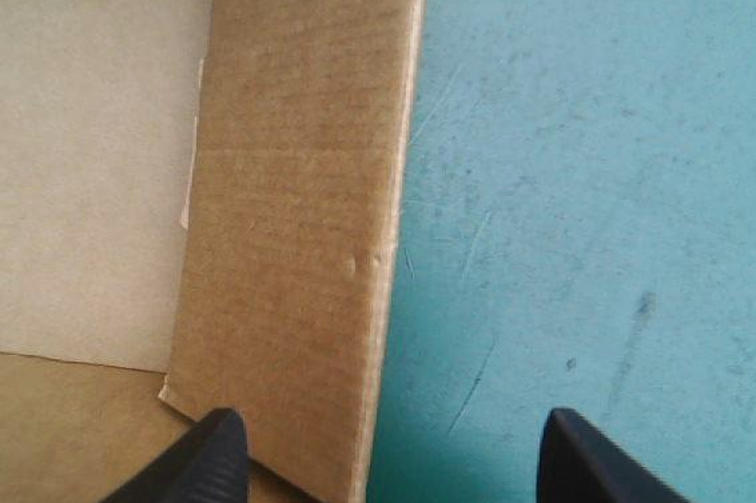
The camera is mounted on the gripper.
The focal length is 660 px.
Input: In the approach direction, what's the distance between the fingertips and the box near (98, 307)? Reply in plain English.
Output: 13.3 cm along the approach axis.
Input: How much left-right adjustment before the fingers are lined up with the box near (98, 307)? Reply in plain English.
Output: My estimate is 11.2 cm left.
